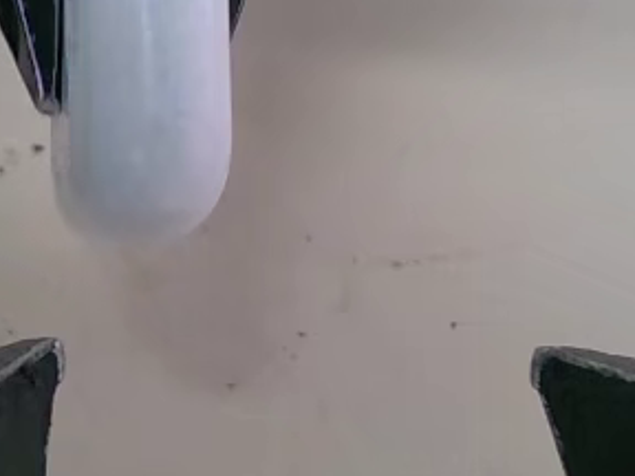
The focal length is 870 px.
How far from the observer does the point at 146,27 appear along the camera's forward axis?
109 millimetres

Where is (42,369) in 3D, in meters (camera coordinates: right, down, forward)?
(-0.032, 0.015, 0.098)

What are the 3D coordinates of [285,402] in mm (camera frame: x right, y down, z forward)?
(-7, 34, 178)

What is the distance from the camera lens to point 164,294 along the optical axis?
0.18m

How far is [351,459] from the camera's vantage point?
6.95 inches

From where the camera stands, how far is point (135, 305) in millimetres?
177

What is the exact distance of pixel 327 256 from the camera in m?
0.19

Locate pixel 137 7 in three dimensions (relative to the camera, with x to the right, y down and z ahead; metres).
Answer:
(-0.023, -0.029, 0.109)

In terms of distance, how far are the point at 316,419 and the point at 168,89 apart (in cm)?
9.1

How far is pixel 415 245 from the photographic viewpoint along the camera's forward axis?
197 millimetres

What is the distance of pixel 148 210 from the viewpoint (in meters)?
0.11

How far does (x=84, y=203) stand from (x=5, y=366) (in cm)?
3.4

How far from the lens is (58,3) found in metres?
0.11

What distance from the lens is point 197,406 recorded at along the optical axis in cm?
17.3
